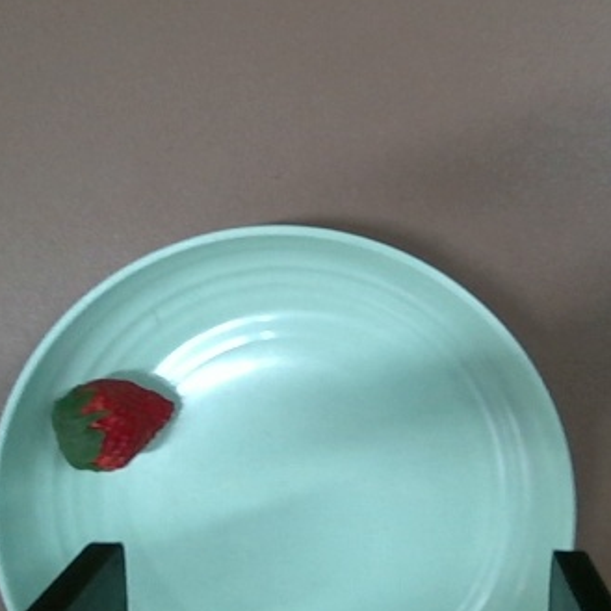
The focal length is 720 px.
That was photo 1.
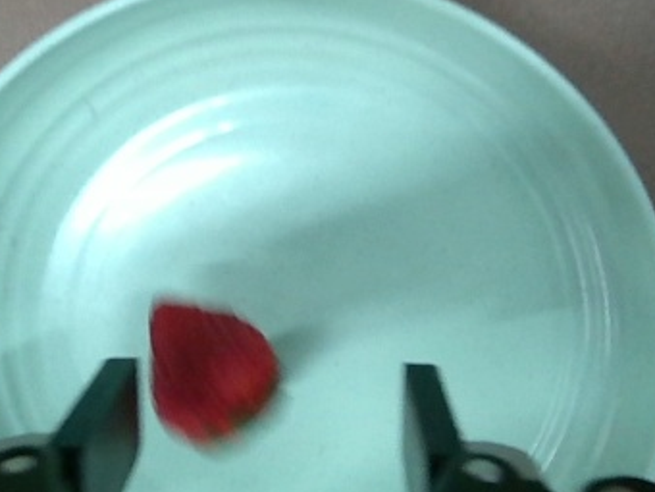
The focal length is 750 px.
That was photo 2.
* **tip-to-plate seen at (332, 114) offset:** right: 1.4 centimetres, up: 6.7 centimetres, forward: 3.9 centimetres
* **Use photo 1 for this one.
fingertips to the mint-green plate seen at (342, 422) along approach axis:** 10.0 centimetres
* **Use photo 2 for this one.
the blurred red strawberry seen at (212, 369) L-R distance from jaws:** left: 1.4 centimetres
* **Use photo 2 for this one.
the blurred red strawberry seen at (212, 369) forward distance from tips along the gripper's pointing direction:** 1.0 centimetres
